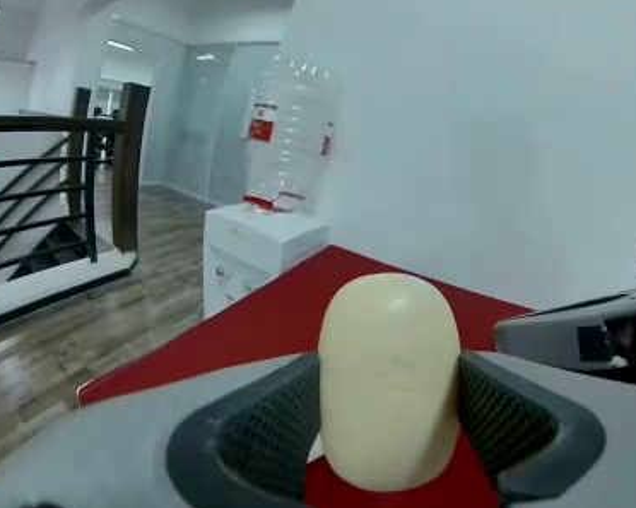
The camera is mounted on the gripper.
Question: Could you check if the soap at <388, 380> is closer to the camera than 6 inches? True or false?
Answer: true

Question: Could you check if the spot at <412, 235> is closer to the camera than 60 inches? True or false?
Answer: true

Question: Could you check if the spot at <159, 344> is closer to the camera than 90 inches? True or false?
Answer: true

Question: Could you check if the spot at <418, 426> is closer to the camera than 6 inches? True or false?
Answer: true

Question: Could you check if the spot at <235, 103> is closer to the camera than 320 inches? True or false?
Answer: true

